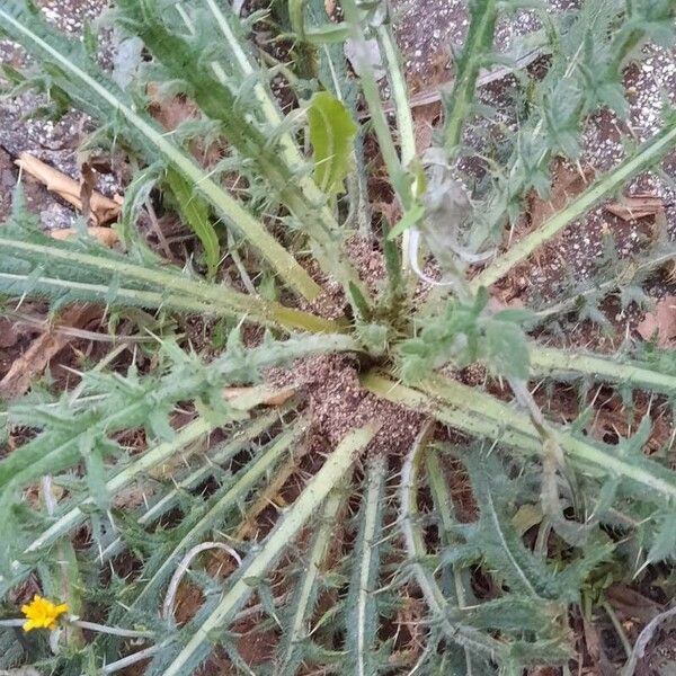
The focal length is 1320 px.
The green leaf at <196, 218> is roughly 1.0 cm across.
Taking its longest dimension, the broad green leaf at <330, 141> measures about 3.8 cm.
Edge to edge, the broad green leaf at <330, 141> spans 1.6 cm.
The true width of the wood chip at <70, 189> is 1.0 cm.
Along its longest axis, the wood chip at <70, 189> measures 5.1 cm.
